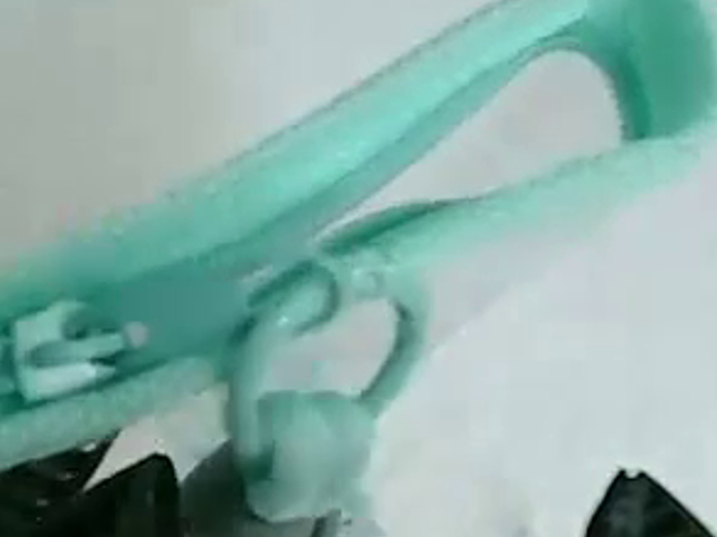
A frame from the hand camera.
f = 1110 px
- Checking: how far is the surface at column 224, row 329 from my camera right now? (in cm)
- 13.8 centimeters.
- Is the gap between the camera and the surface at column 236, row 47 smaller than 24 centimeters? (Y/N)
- N.
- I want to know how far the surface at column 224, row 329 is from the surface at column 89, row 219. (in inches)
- 8.2 inches.
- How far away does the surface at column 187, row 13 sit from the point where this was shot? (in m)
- 0.368 meters.
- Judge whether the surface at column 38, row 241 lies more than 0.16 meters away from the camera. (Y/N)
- Y.
